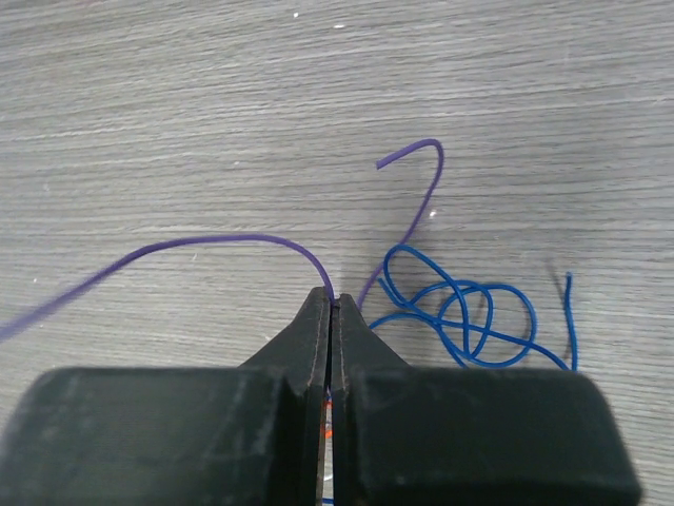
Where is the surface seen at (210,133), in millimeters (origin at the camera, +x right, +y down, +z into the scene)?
(-61, -57, 195)

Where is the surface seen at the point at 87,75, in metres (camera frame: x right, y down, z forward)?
(-0.133, -0.094, 0.216)

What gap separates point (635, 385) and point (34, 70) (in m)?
0.32

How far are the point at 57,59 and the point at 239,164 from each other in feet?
0.42

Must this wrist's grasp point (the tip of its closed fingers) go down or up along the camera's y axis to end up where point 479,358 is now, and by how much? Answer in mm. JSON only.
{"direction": "down", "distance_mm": 24}

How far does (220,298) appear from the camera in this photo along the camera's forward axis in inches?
7.66

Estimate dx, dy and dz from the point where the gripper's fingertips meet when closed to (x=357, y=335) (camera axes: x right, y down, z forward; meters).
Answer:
(0.007, 0.002, -0.048)

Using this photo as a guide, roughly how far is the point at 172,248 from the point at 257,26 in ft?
0.37

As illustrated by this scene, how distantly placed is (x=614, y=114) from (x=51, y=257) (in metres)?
0.28

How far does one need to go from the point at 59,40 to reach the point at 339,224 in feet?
0.62

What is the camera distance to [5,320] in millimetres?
235

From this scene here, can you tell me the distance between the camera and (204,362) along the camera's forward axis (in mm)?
197

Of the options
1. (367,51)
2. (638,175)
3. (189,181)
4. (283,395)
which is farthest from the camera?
(189,181)

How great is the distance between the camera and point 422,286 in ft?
0.55

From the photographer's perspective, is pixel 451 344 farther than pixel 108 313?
No

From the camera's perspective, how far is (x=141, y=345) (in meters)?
0.21

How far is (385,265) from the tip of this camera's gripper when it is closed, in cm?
3.4

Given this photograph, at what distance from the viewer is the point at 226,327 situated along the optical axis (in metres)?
0.19

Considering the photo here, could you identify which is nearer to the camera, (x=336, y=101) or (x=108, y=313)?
(x=336, y=101)

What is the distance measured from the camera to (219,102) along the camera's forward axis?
0.19 metres

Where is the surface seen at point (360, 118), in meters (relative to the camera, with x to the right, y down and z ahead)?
(0.009, -0.057, 0.174)

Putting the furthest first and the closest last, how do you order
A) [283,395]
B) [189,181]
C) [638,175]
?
1. [189,181]
2. [638,175]
3. [283,395]

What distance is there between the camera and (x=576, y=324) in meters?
0.15

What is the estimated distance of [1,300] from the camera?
236mm

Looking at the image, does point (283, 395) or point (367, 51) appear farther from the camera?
point (367, 51)

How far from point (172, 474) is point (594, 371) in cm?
16.3

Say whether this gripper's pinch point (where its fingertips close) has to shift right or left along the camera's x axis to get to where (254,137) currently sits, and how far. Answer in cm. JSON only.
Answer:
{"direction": "left", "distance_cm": 3.6}
